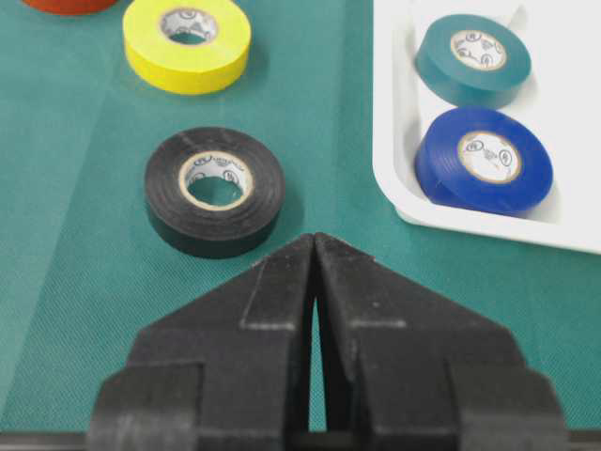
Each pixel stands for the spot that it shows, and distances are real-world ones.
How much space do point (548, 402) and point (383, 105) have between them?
0.842 feet

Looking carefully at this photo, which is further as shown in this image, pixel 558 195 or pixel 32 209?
pixel 558 195

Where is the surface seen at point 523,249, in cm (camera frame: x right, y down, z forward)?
(12.2, 0.8, 32.8)

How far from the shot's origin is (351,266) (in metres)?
0.12

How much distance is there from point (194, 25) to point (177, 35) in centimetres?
1.2

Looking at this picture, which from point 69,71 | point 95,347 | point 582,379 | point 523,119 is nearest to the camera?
point 95,347

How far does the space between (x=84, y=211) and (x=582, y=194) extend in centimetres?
27.8

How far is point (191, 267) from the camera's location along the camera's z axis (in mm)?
288

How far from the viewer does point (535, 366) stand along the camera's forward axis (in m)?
0.29

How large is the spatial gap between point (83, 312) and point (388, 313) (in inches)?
8.17

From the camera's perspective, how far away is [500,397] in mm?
76

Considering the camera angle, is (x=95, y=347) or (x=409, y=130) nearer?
(x=95, y=347)

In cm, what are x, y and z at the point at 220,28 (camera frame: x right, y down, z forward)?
(-4.4, -11.7, 34.8)

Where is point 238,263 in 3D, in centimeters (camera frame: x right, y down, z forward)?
(-2.8, 1.4, 29.4)

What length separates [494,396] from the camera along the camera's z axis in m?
0.08

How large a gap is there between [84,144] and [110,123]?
0.02 meters

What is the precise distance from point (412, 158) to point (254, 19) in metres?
0.14

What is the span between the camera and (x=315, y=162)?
335 millimetres

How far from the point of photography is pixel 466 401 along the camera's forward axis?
0.08 m

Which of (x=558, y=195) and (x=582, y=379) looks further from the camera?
(x=558, y=195)

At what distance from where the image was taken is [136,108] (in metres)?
0.33

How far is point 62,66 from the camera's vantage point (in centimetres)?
33.7

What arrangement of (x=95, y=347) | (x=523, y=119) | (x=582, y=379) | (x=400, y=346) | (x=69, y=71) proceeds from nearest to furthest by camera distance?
(x=400, y=346) < (x=95, y=347) < (x=582, y=379) < (x=69, y=71) < (x=523, y=119)
